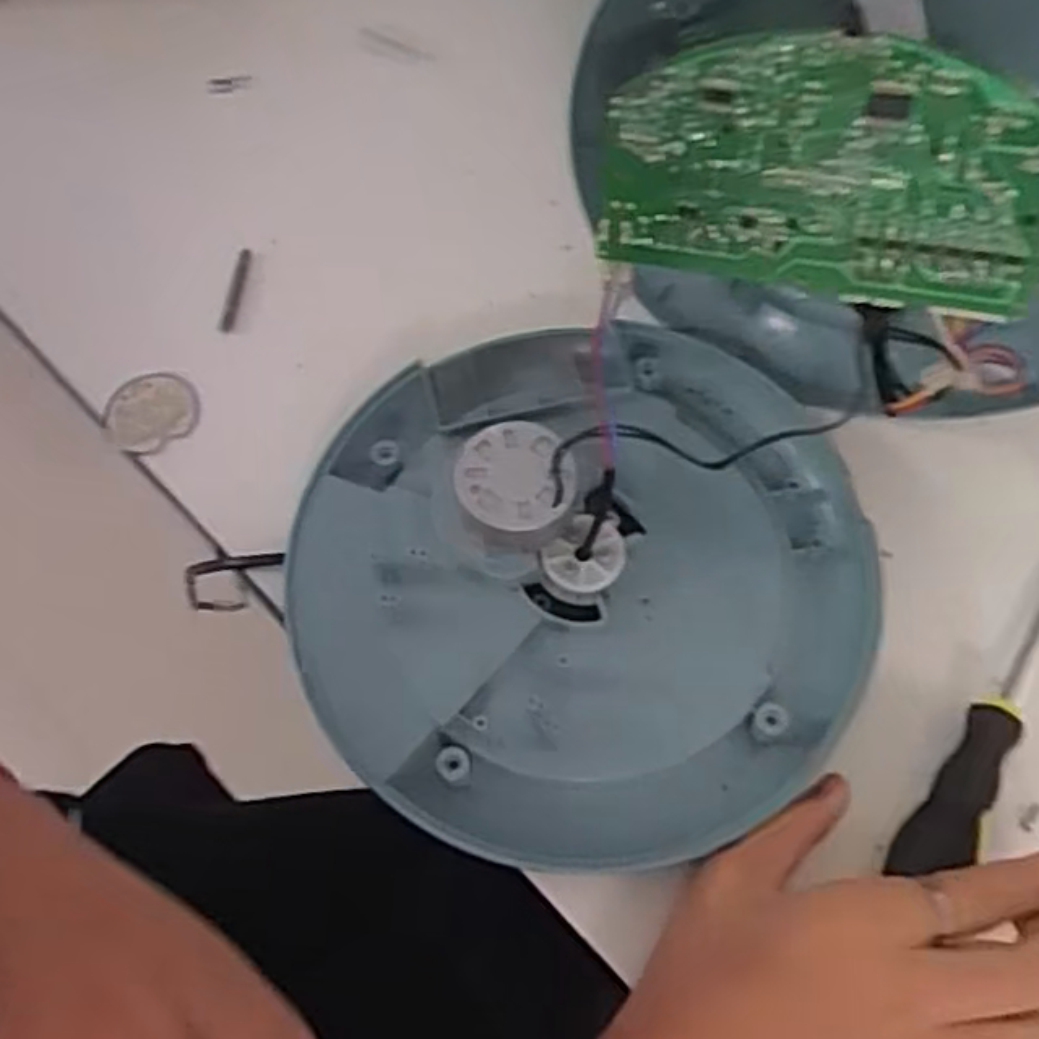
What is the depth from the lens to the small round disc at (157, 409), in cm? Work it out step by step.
Edges: (101, 414), (200, 414)
Physical size across the view ≈ 4.8 cm
Size in pixels = 200 − 101 = 99 px
Focal length ≈ 1060 px
Distance = focal length × physical size ÷ size in pixels = 1060 × 4.8 ÷ 99 = 51.4 cm
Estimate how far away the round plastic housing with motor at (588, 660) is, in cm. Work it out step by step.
Edges: (285, 595), (882, 595)
Physical size across the view ≈ 24.6 cm
Size in pixels = 882 − 285 = 597 px
Distance = focal length × physical size ÷ size in pixels = 1060 × 24.6 ÷ 597 = 43.7 cm
